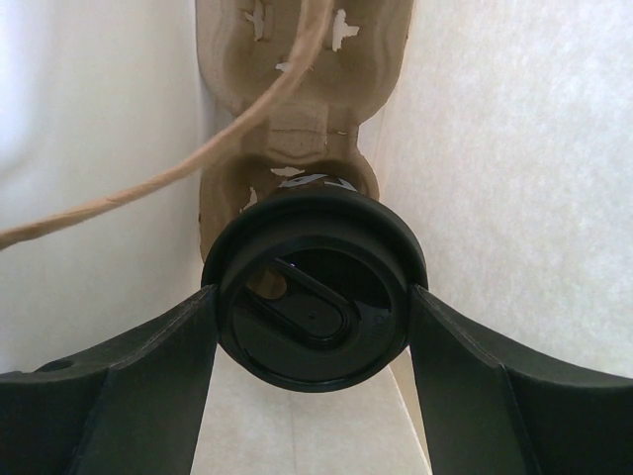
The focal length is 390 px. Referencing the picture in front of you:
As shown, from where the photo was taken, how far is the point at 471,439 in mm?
84

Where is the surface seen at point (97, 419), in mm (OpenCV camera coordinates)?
(-37, 29, 64)

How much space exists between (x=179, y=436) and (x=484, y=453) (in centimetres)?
7.4

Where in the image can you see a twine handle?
[149, 189]

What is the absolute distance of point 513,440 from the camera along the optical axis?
0.066 meters

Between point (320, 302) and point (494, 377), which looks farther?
point (320, 302)

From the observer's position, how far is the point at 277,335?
0.141 meters

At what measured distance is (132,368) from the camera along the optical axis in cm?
7.6

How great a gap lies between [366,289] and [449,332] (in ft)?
0.137

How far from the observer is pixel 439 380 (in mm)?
105

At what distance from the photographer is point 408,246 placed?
13.9 centimetres

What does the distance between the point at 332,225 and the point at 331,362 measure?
52 mm

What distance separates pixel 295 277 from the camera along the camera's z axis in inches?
5.19

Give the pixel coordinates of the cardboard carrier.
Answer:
[298,89]

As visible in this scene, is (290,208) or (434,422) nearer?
(434,422)

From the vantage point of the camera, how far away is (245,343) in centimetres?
14.3

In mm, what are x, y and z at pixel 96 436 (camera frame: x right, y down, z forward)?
(-37, 32, 64)

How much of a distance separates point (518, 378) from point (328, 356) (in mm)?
87

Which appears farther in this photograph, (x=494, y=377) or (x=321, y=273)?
(x=321, y=273)
